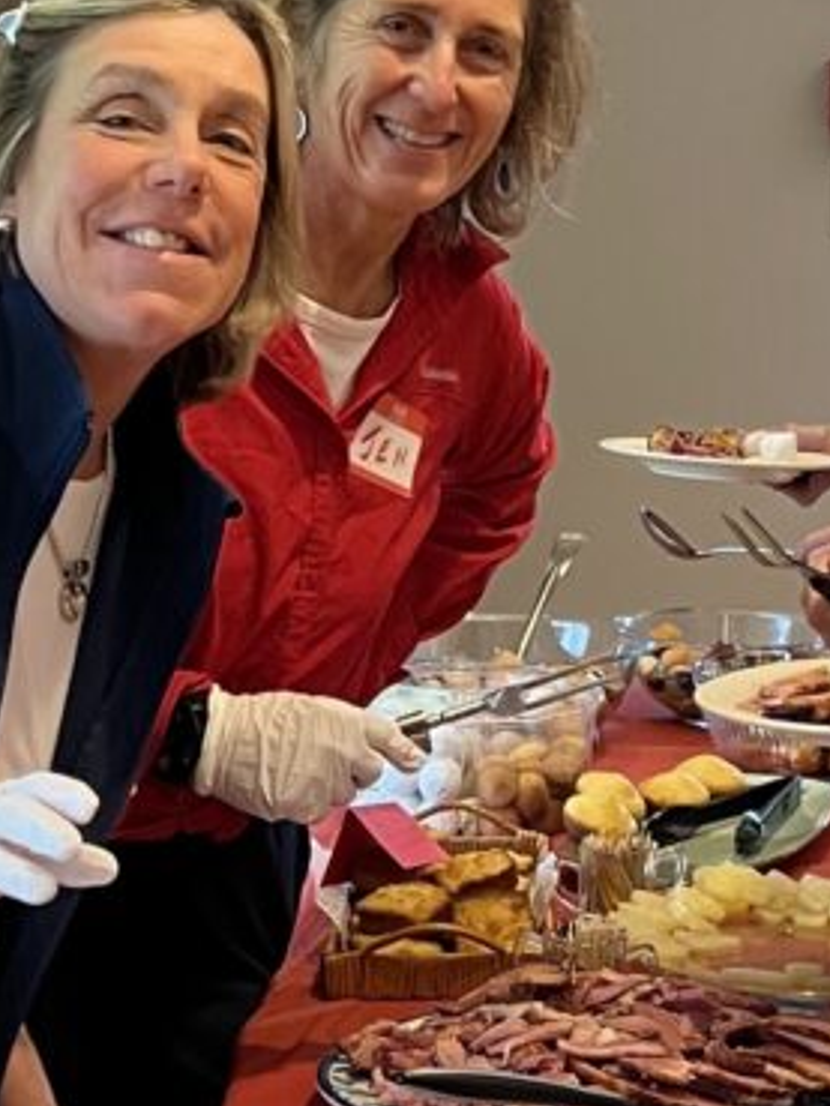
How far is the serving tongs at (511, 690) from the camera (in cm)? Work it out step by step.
Edges: (388, 710), (631, 669)
True size ~ 23.7 cm
Size in the image = sqrt((631 - 388)**2 + (710 - 669)**2) = 246 px
Focal length ~ 3000 px
Depth = focal length * true size / size in the image = 3000 * 23.7 / 246 = 289.0 cm
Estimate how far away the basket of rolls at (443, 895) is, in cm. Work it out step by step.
Edges: (318, 943), (540, 943)
True size ~ 16.9 cm
Size in the image = 540 - 318 = 222 px
Depth = focal length * true size / size in the image = 3000 * 16.9 / 222 = 228.4 cm
